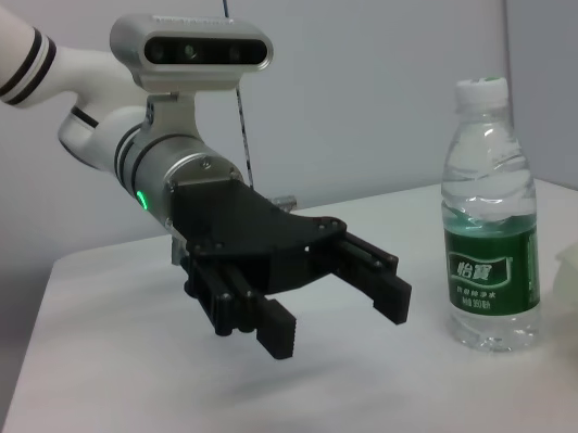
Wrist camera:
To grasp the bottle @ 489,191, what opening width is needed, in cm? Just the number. 5.6
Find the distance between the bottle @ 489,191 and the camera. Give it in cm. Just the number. 41.0
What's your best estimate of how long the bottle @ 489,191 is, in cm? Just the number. 17.5
